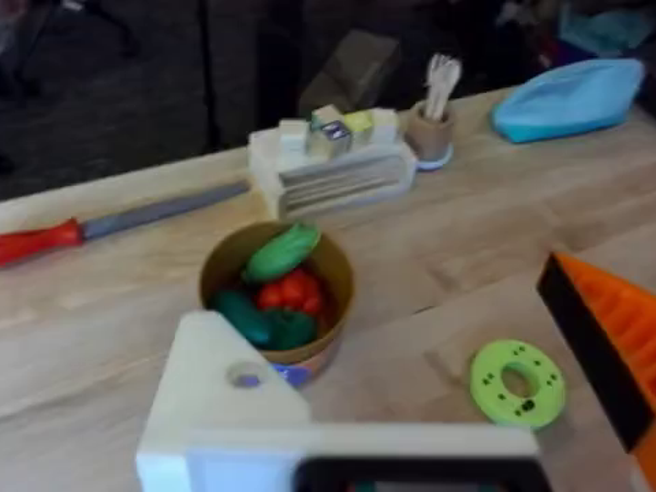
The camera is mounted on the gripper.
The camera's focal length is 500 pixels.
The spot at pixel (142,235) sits fifty-seven centimetres from the camera.
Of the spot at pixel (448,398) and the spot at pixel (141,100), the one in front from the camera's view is the spot at pixel (448,398).
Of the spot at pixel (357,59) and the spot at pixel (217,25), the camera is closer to the spot at pixel (357,59).
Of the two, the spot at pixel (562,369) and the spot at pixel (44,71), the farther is the spot at pixel (44,71).
